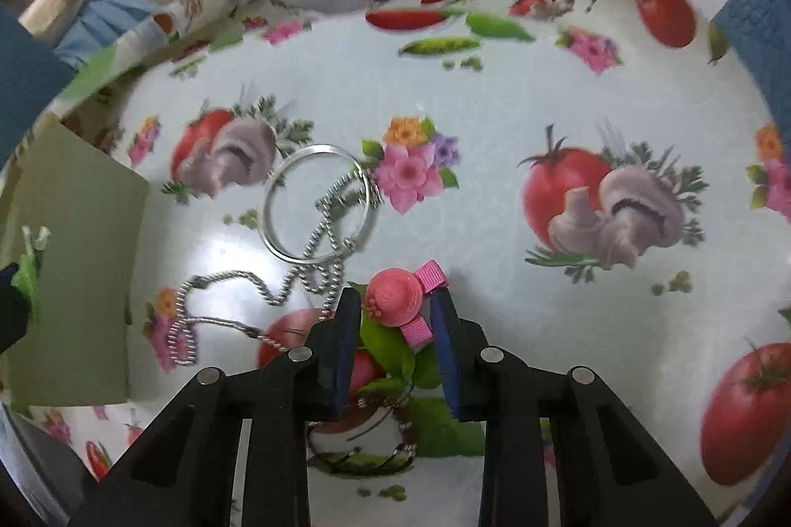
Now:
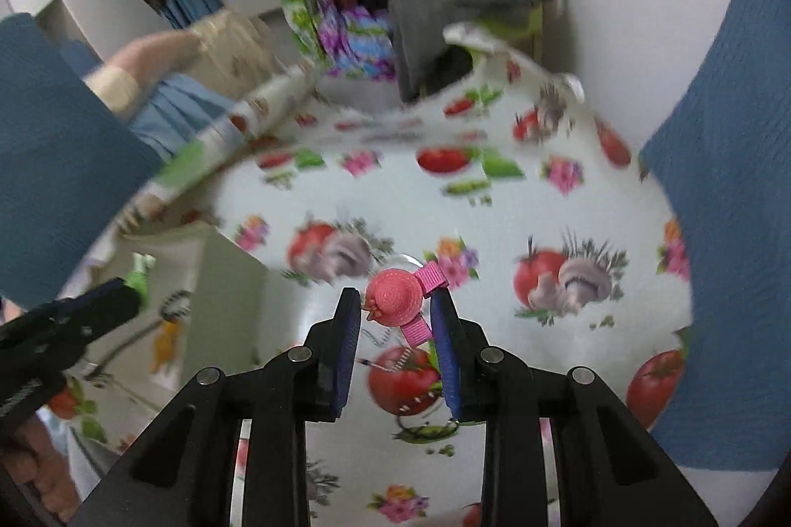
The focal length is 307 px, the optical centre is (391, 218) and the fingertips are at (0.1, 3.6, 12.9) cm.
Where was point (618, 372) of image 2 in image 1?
[695, 375]
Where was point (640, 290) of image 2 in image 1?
[728, 232]
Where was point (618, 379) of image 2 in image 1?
[694, 388]
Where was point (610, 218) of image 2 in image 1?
[671, 114]
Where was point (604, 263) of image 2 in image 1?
[670, 181]
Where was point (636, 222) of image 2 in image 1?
[711, 124]
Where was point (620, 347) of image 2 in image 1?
[701, 328]
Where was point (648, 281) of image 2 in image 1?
[740, 219]
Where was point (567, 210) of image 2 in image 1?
[602, 95]
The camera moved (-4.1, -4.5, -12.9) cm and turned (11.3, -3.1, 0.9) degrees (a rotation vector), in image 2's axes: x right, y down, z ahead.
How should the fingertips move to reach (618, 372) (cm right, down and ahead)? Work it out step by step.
Same point in image 1: (695, 375)
Lens distortion: too large to triangulate
Depth by eye: about 18.1 cm
Right of the camera: about 19.4 cm
Down from the camera: about 13.2 cm
From the fingertips = (right, down, depth) - fingertips = (19.4, 13.2, 18.1) - (0.1, 3.6, 12.9) = (19.3, 9.6, 5.2) cm
Is that point where the fingertips would close? no
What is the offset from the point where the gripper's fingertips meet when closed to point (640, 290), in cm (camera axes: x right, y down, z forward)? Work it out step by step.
Same point in image 1: (728, 232)
Lens distortion: too large to triangulate
Depth by eye: about 20.0 cm
Right of the camera: about 22.3 cm
Down from the camera: about 6.4 cm
From the fingertips = (right, down, depth) - fingertips = (22.3, 6.4, 20.0) - (0.1, 3.6, 12.9) = (22.2, 2.8, 7.1) cm
Is that point where the fingertips would close? no
